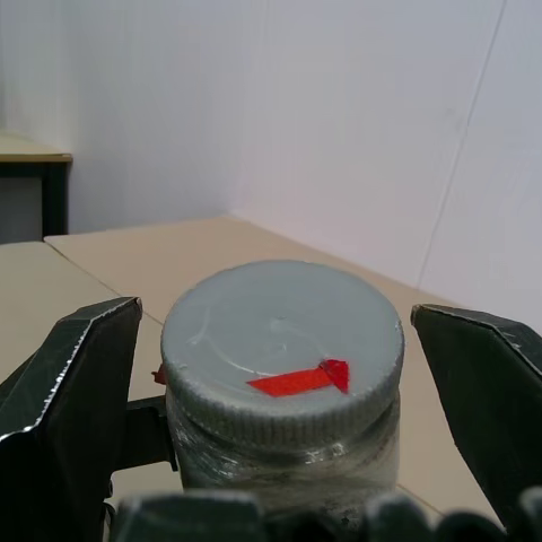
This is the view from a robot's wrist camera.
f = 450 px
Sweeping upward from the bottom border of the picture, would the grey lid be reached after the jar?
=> yes
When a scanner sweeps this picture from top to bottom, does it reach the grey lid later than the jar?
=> no
